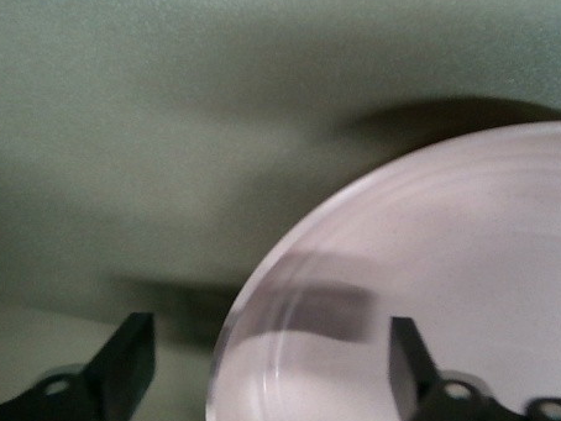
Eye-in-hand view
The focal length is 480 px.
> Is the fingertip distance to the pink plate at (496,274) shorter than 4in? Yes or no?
yes
